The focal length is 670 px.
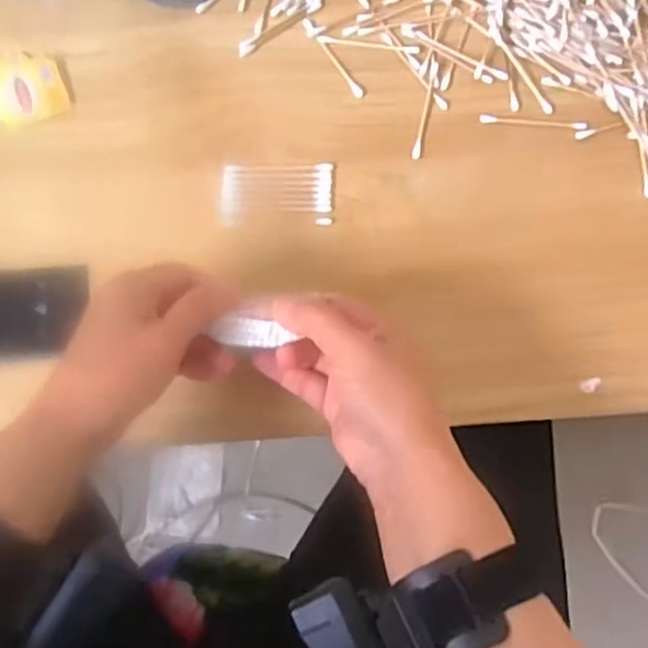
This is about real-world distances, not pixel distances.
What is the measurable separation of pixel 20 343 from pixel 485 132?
34.2 centimetres

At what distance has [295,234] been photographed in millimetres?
437

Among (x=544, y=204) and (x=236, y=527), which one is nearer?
(x=544, y=204)

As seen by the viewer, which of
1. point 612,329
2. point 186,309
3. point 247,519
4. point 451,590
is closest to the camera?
point 451,590

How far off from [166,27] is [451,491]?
369 millimetres

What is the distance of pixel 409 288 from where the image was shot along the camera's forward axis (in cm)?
43.9

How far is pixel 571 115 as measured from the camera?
478mm

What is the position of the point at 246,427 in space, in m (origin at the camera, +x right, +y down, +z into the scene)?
(-0.049, 0.062, 0.413)

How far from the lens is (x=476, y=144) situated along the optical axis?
467 mm

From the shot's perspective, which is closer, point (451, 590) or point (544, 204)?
point (451, 590)

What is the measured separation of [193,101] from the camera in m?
0.46

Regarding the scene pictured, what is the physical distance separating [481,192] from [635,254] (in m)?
0.10

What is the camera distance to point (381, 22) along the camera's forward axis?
478mm

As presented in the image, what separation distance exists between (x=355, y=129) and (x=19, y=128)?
23.2 cm

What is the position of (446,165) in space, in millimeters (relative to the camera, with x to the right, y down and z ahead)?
(82, -109, 462)

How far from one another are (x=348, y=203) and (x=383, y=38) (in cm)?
12.8

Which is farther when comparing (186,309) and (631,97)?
(631,97)

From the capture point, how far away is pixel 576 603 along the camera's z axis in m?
0.93

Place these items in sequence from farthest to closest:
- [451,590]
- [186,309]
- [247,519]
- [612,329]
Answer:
1. [247,519]
2. [612,329]
3. [186,309]
4. [451,590]

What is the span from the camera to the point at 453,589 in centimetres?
28.4

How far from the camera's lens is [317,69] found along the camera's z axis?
1.536ft

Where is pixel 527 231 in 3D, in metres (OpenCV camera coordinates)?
(0.132, -0.062, 0.457)

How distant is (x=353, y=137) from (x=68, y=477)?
291mm
